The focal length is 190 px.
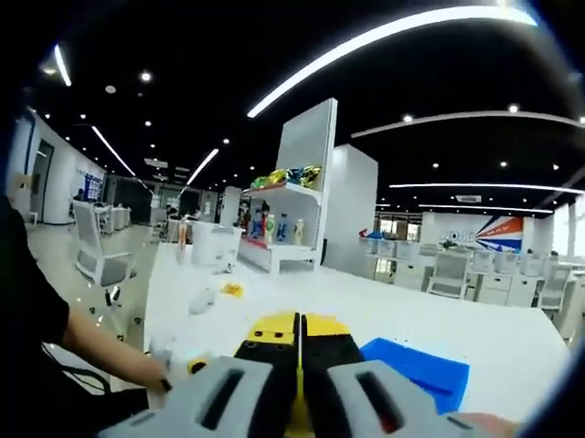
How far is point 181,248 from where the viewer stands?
1.239 m

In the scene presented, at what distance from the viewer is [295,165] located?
158.3cm

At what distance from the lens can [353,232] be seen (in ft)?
10.346

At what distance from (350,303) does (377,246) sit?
2097 mm

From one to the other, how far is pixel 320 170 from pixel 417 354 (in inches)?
48.91

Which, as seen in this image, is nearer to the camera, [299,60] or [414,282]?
[299,60]

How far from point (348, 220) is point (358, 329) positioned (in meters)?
2.663

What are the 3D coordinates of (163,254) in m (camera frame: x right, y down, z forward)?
(-0.921, 0.228, 1.021)

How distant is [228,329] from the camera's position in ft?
1.393

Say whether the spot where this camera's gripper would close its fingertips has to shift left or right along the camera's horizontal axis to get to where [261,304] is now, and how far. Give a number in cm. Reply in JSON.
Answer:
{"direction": "left", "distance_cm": 15.6}

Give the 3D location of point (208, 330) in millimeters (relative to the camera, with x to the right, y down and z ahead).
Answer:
(-240, 287, 394)

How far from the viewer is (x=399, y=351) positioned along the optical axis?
28.6 cm

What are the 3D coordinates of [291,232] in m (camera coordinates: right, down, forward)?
(-0.080, 0.092, 1.422)

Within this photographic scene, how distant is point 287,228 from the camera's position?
4.757 feet

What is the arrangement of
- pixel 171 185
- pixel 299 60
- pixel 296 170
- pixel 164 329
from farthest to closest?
pixel 171 185 > pixel 299 60 > pixel 296 170 > pixel 164 329

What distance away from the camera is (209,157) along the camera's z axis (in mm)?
4697

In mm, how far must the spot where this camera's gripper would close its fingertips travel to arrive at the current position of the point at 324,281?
968

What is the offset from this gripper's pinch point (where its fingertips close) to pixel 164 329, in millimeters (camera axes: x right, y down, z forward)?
(-351, 218, 200)

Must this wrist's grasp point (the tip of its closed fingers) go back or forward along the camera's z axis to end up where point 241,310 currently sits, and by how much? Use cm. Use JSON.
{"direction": "forward", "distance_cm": 42.9}

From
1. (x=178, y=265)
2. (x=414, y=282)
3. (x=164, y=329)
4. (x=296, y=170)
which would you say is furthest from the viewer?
(x=414, y=282)

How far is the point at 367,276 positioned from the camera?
3.014 m

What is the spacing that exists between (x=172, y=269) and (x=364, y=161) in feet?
11.578

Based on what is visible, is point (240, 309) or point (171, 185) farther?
point (171, 185)

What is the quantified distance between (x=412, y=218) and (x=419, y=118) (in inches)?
184.43

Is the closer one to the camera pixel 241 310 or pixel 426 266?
pixel 241 310

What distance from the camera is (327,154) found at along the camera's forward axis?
132.3 centimetres

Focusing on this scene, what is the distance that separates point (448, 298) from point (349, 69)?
2.501 metres
